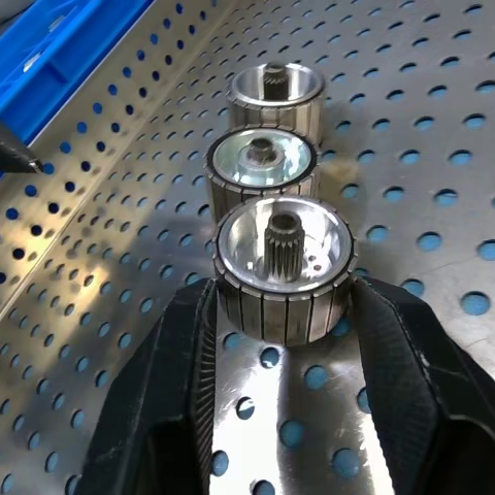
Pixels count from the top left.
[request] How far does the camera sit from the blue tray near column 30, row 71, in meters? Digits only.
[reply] 0.219
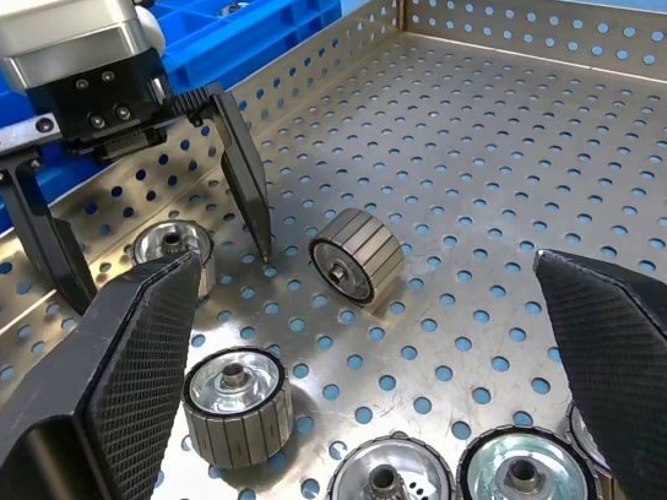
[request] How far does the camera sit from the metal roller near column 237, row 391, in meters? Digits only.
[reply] 0.156
